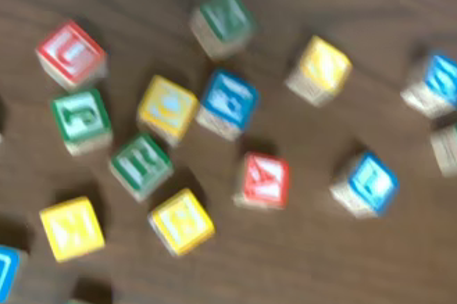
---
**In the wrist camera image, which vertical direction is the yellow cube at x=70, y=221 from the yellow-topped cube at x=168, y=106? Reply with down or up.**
Down

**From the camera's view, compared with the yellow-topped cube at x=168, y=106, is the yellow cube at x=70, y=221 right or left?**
Left

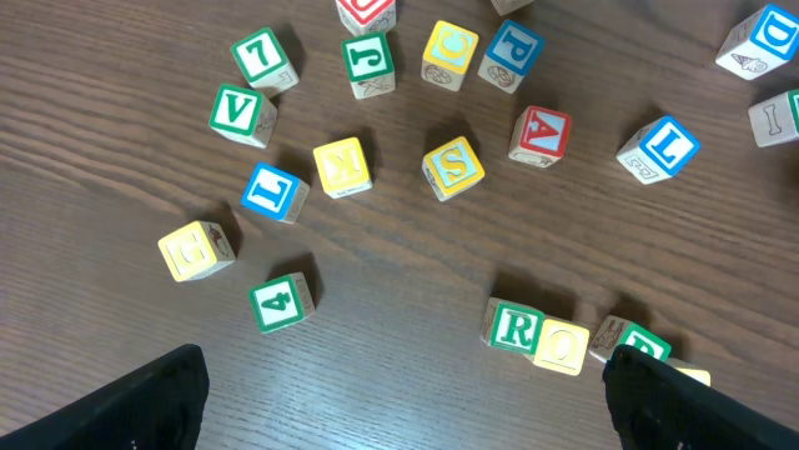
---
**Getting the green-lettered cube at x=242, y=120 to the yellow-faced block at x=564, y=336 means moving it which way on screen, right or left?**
Right

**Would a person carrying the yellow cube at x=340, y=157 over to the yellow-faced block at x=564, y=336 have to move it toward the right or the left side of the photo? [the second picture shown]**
Right

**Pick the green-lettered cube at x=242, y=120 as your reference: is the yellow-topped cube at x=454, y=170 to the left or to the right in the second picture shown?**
Right

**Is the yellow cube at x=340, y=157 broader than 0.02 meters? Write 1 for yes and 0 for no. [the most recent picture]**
1

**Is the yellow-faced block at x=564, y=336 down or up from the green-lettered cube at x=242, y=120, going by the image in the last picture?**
Down

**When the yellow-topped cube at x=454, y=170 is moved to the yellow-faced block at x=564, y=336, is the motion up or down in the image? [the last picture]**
Down

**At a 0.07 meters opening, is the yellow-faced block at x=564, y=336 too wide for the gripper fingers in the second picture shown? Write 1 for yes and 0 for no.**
0

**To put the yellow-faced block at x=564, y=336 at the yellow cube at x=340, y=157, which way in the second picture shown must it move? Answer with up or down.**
Up

